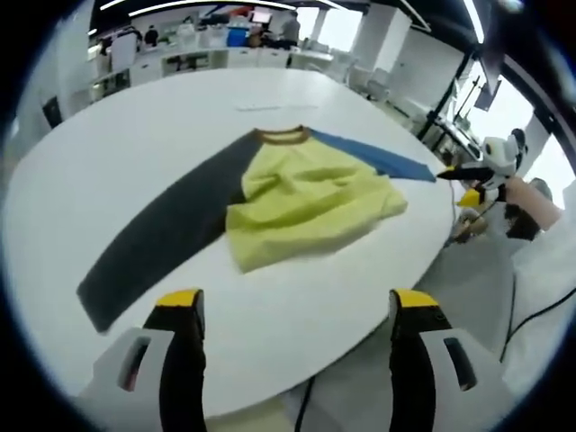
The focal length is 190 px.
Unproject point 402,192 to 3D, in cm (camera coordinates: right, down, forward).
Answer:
(25.4, -4.5, 40.4)

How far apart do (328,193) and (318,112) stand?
38.4 centimetres

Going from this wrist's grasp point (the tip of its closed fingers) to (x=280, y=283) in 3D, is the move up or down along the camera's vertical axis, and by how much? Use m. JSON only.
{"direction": "down", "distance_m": 0.038}

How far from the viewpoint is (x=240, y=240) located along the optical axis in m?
0.234

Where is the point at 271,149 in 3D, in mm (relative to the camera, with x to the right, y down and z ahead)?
(-49, -122, 367)

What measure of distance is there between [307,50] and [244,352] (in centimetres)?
389.2

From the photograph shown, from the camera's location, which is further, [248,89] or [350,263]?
[248,89]

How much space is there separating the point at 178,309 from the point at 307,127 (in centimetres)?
47.2

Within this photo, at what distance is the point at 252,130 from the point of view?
1.273 feet

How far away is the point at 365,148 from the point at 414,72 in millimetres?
4856

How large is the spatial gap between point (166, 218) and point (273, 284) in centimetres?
17.6

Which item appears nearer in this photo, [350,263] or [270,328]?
[270,328]

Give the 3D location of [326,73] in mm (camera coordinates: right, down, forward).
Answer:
(376, -1715, 1912)

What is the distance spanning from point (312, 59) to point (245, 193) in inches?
125.55

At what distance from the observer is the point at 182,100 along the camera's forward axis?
45.7 cm

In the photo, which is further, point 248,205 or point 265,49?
point 265,49

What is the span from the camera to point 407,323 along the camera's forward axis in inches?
2.72

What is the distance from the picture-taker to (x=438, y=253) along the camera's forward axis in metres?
0.319

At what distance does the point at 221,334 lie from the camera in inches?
6.55

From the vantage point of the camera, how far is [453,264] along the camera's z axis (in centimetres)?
29.7

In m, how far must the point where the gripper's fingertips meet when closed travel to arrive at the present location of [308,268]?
0.121

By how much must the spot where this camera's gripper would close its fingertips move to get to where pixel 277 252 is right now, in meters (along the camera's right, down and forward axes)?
(-0.020, 0.001, 0.110)

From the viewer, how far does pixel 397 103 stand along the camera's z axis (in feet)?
12.546

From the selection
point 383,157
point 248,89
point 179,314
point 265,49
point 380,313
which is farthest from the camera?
point 265,49

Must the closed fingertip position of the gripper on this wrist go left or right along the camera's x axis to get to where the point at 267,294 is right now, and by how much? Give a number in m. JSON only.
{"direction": "left", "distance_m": 0.031}

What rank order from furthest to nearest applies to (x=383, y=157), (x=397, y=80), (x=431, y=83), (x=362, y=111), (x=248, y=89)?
(x=397, y=80)
(x=431, y=83)
(x=362, y=111)
(x=248, y=89)
(x=383, y=157)

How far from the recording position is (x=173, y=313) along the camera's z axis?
2.64 inches
